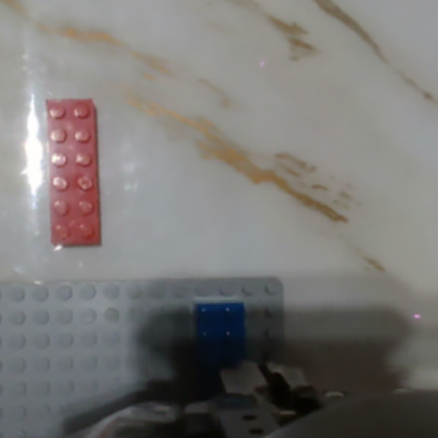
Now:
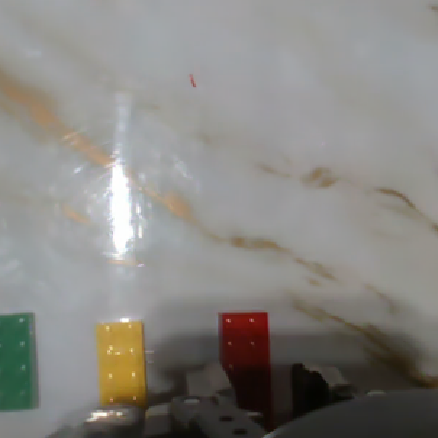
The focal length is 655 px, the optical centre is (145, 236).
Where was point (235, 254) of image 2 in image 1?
[64, 47]
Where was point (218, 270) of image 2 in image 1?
[45, 63]
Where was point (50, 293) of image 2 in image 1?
out of view
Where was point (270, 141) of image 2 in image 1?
out of view
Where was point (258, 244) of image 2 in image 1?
[88, 37]
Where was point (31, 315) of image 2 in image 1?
out of view
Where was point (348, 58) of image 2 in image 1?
out of view
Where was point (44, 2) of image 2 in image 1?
out of view
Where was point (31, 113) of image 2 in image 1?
out of view
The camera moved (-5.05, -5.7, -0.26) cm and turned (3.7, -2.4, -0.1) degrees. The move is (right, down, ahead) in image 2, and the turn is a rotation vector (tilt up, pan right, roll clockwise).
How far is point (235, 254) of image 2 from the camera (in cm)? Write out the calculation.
Match in image 1: (64, 47)
Lens distortion: small
Corrected for the turn = (64, 47) rotated by (-3.7, 2.4, 0.1) degrees = (93, 93)
Shift in y = 93 − 254 = -161 px
Pixels from centre = 93 − 236 = -143 px
Depth = (focal length × move down − pixels from centre × move ahead) / shift = (655 × (-5.7) − (-143) × (-0.26)) / (-161) = (-3733.5 − 37.18) / (-161) = -3770.68 / (-161) = 23.4 cm
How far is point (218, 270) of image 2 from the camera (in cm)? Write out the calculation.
Match in image 1: (45, 63)
Lens distortion: small
Corrected for the turn = (45, 63) rotated by (-3.7, 2.4, 0.1) degrees = (74, 108)
Shift in y = 108 − 270 = -162 px
Pixels from centre = 108 − 236 = -128 px
Depth = (focal length × move down − pixels from centre × move ahead) / shift = (655 × (-5.7) − (-128) × (-0.26)) / (-162) = (-3733.5 − 33.28) / (-162) = -3766.78 / (-162) = 23.3 cm
